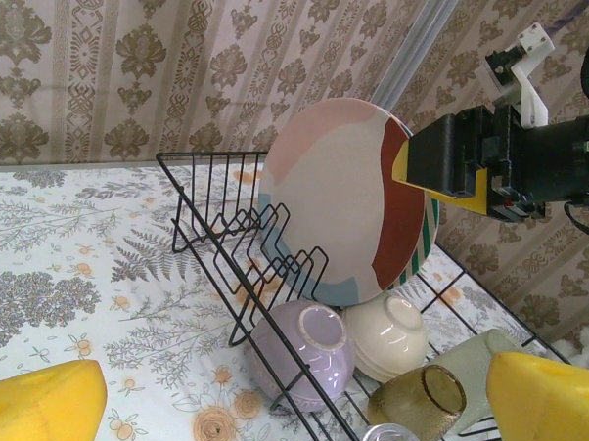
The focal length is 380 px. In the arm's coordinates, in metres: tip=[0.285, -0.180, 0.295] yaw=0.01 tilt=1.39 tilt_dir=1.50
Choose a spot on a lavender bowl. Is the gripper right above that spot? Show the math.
Lavender bowl: pixel (314, 330)
Going straight down, the gripper lands: below the image
Gap right in the image ≈ 0.104 m
Gap up in the image ≈ 0.183 m
Image right, in the arm's axes = (cos(yaw), sin(yaw)) = (cos(0.01), sin(0.01)) = (1.000, 0.010)
Image up, in the arm's axes = (-sin(yaw), cos(yaw)) = (-0.010, 1.000)
Move = gap right * image right + gap up * image up = 0.104 * (1.000, 0.010) + 0.183 * (-0.010, 1.000) = (0.102, 0.184) m
New position = tip + move = (0.285, -0.180) + (0.102, 0.184) = (0.387, 0.004) m
Distance to move = sqrt(0.102^2 + 0.184^2) = 0.210 m
Lined up (within 0.02 m)? 0.210 >= 0.02, so no
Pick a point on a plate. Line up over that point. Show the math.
Plate: pixel (327, 166)
Going straight down, the gripper lands: below the image
Gap right in the image ≈ 0.098 m
Gap up in the image ≈ 0.373 m
Image right, in the arm's axes = (cos(yaw), sin(yaw)) = (cos(0.01), sin(0.01)) = (1.000, 0.010)
Image up, in the arm's axes = (-sin(yaw), cos(yaw)) = (-0.010, 1.000)
Move = gap right * image right + gap up * image up = 0.098 * (1.000, 0.010) + 0.373 * (-0.010, 1.000) = (0.094, 0.374) m
New position = tip + move = (0.285, -0.180) + (0.094, 0.374) = (0.379, 0.194) m
Distance to move = sqrt(0.094^2 + 0.374^2) = 0.386 m
Lined up to begin with (within 0.02 m)? 0.386 >= 0.02, so no
